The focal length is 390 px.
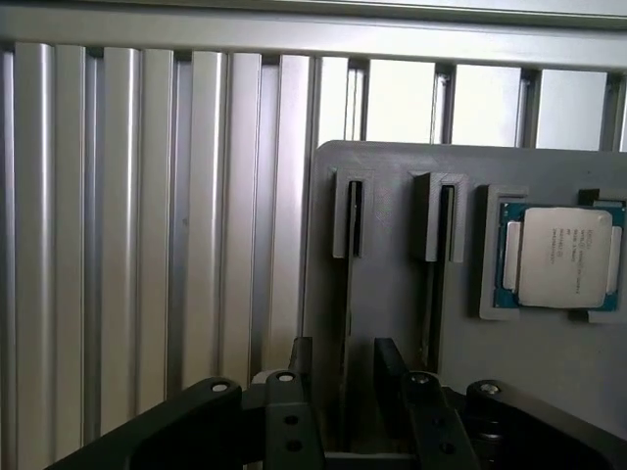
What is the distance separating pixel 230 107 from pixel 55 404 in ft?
0.547

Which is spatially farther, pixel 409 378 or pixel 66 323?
pixel 66 323

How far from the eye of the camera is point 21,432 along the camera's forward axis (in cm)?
18.6

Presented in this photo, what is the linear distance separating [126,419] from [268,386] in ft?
0.395

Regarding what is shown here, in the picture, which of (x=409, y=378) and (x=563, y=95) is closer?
(x=409, y=378)

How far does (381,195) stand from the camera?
0.172m

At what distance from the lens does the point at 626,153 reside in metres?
0.172

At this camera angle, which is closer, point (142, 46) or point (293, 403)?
point (293, 403)

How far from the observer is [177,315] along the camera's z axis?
185 mm

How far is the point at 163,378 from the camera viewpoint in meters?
0.185

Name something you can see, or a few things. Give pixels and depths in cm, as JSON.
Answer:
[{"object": "grey holder", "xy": [392, 293], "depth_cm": 17.4}]

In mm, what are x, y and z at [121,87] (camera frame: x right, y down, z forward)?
(-88, -70, 177)

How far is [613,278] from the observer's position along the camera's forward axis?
162 mm

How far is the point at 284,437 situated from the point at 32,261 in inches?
6.55

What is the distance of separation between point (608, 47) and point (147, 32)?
0.212m

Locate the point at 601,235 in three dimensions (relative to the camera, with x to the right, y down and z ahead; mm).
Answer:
(120, -2, 159)

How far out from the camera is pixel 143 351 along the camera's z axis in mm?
184

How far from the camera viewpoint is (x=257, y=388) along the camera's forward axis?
0.358 ft
